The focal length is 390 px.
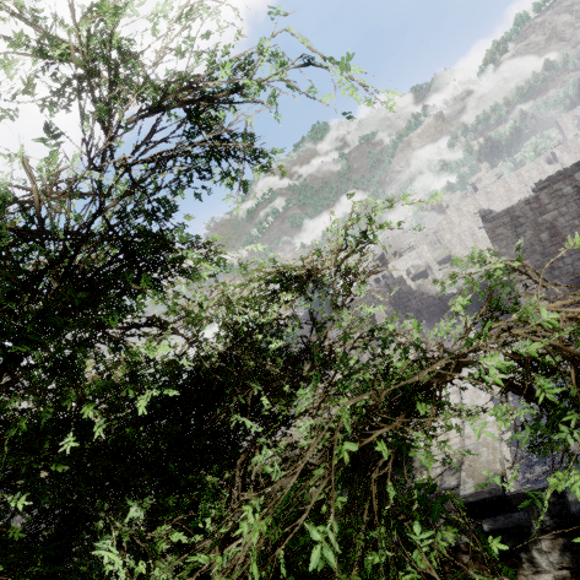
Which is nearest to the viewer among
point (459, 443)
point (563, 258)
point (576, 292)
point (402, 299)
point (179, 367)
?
point (576, 292)

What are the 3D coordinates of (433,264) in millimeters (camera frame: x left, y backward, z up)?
(-25947, -70392, 4588)

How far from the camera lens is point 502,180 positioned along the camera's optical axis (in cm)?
6299

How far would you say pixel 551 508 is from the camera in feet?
15.2

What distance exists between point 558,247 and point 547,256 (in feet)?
2.27

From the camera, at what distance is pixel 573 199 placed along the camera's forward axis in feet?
65.1

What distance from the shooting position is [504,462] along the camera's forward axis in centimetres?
1305

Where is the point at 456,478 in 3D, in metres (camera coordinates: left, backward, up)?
(-5.83, -13.44, -6.60)

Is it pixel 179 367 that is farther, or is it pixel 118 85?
pixel 179 367

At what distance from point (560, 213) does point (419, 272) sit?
60.2m

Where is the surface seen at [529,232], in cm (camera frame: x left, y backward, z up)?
(-1281, -2080, 307)

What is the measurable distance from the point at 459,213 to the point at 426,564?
2864 inches

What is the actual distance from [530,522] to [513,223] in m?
20.0

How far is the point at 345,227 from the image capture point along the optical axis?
4633 mm

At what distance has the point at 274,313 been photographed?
18.2 ft

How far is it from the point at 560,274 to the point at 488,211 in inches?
201

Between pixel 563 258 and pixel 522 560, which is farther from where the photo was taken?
pixel 563 258

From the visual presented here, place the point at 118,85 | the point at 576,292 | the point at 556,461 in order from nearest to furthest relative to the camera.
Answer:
the point at 576,292 → the point at 118,85 → the point at 556,461

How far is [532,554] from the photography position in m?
4.55

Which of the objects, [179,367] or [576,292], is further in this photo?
[179,367]

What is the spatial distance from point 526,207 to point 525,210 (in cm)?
13

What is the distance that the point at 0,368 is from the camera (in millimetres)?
2719

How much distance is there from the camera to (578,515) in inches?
164
